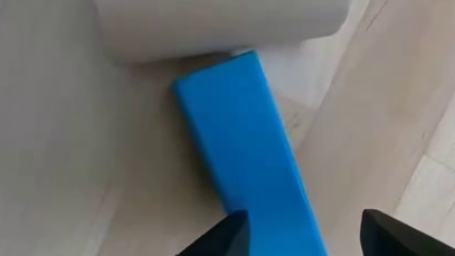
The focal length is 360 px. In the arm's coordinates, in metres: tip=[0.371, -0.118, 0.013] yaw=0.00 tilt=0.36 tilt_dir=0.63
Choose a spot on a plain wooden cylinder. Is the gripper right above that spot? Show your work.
Plain wooden cylinder: pixel (221, 10)
Spot straight below the gripper: (299, 233)
Offset right in the picture: about -0.024 m
Offset up in the picture: about 0.059 m
Picture right, in the arm's axes = (cos(yaw), sin(yaw)) = (cos(0.00), sin(0.00)) = (1.000, 0.000)
Picture up, in the arm's axes = (-sin(yaw), cos(yaw)) = (0.000, 1.000)
Move = offset right * picture right + offset up * picture up = -0.024 * (1.000, 0.000) + 0.059 * (0.000, 1.000) = (-0.024, 0.059) m
Target = tip + move = (0.371, -0.118) + (-0.024, 0.059) = (0.347, -0.059) m
Distance to move = sqrt((-0.024)^2 + 0.059^2) = 0.064 m
Lined up (within 0.02 m)? 0.064 >= 0.02, so no
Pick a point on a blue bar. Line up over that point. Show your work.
Blue bar: pixel (248, 171)
Spot straight below the gripper: (299, 233)
Offset right in the picture: about -0.016 m
Offset up in the picture: about 0.019 m
Picture right, in the arm's axes = (cos(yaw), sin(yaw)) = (cos(0.00), sin(0.00)) = (1.000, 0.000)
Picture up, in the arm's axes = (-sin(yaw), cos(yaw)) = (0.000, 1.000)
Move = offset right * picture right + offset up * picture up = -0.016 * (1.000, 0.000) + 0.019 * (0.000, 1.000) = (-0.016, 0.019) m
Target = tip + move = (0.371, -0.118) + (-0.016, 0.019) = (0.355, -0.099) m
Distance to move = sqrt((-0.016)^2 + 0.019^2) = 0.025 m
Lined up before the move (within 0.02 m)? 0.025 >= 0.02, so no
